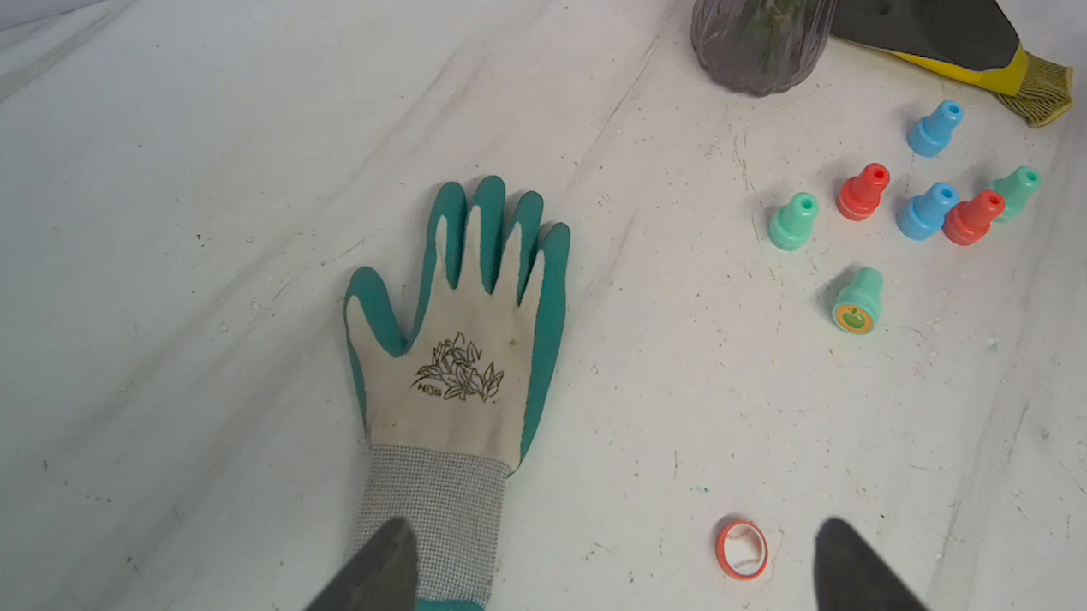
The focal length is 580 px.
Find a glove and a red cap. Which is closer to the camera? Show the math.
Glove: at (450, 384), depth ≈ 32.4 cm
Red cap: at (970, 219), depth ≈ 39.1 cm
Comparison: 32.4 < 39.1
Closer to the camera: glove
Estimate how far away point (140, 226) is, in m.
0.356
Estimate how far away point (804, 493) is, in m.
0.322
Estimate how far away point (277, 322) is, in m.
0.337
